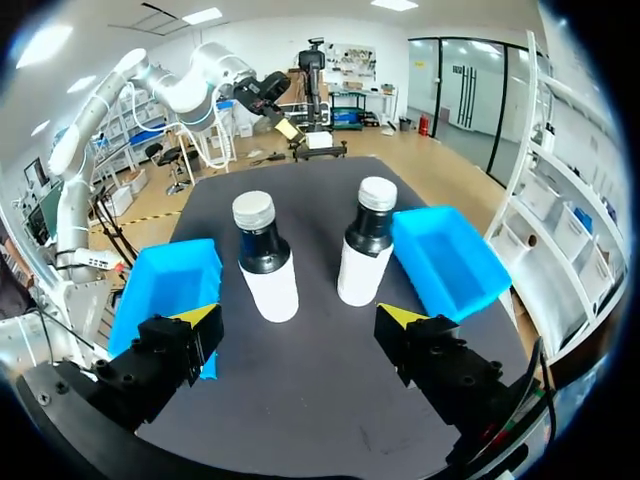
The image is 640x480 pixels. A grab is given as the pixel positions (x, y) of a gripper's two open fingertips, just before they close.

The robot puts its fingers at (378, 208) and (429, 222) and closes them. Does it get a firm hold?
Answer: No

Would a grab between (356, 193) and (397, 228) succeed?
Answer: Yes

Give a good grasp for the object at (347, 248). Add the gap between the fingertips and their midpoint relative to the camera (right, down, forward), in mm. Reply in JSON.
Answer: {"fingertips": [[346, 206], [401, 217]], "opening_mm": 62, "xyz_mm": [72, -24, 222]}

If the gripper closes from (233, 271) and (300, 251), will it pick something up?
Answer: No

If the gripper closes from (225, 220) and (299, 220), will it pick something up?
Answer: Yes

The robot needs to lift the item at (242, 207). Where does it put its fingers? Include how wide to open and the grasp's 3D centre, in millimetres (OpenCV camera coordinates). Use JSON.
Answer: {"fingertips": [[229, 238], [288, 223]], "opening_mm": 59, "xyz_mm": [-48, -3, 201]}

